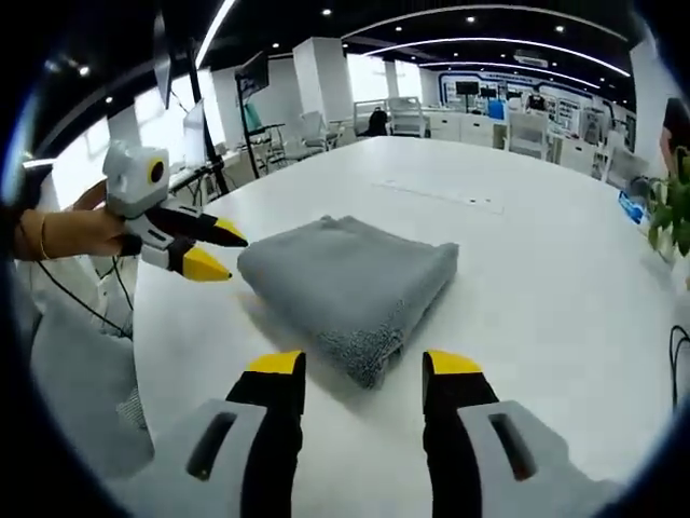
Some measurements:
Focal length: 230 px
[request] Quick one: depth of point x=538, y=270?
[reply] 22.0 centimeters
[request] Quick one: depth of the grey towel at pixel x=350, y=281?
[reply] 18.8 centimeters
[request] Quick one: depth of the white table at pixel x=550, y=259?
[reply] 22.9 centimeters
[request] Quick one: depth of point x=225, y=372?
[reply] 17.3 centimeters
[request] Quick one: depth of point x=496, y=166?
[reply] 54.1 centimeters
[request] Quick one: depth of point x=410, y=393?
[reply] 14.8 centimeters
